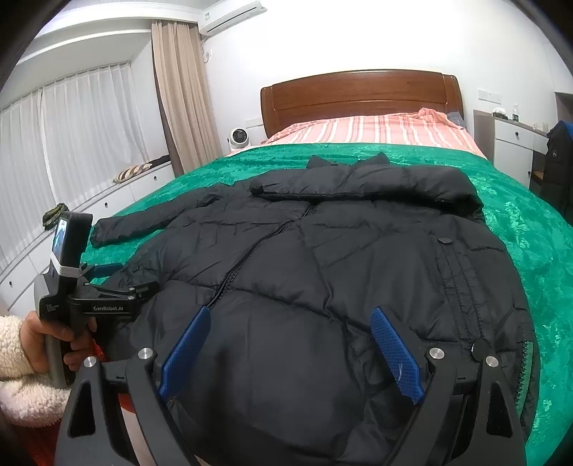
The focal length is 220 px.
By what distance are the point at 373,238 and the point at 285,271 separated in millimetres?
91

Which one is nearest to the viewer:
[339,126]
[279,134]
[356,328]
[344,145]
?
[356,328]

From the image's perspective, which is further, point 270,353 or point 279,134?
point 279,134

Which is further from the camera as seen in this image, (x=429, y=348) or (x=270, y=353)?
(x=270, y=353)

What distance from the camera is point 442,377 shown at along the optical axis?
0.168ft

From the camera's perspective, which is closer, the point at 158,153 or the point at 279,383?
the point at 279,383

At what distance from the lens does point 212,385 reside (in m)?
0.11

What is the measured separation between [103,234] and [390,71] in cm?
210.1

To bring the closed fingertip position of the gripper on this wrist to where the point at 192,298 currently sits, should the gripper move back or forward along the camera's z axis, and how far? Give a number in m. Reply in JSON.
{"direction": "forward", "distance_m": 0.046}

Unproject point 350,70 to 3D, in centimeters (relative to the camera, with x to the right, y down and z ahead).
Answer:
(52.3, -149.5, 138.7)

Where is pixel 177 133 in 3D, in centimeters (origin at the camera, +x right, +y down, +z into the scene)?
(-116.7, -116.2, 185.3)

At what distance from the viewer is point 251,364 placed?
0.12 metres

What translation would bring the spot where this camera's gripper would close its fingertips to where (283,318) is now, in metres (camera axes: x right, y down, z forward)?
(-0.006, 0.013, 0.014)

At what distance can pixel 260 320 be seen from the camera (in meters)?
0.14

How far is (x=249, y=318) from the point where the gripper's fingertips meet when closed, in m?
0.04

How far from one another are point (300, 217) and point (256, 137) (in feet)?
7.24

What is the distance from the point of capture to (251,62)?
5.585 ft

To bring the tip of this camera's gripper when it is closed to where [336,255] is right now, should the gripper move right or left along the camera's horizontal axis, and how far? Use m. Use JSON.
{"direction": "right", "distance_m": 0.040}

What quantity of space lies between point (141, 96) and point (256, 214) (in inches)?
107.29

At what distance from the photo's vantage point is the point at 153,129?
185.4 centimetres

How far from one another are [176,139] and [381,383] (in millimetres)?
2449

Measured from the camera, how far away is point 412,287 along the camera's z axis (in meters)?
0.14

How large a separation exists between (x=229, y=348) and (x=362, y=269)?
0.12 meters

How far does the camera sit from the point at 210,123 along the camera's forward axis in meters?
2.17

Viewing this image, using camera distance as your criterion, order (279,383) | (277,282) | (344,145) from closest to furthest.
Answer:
(279,383) < (277,282) < (344,145)

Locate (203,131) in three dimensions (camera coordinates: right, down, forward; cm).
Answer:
(-98.7, -130.0, 211.7)

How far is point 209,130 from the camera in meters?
2.18
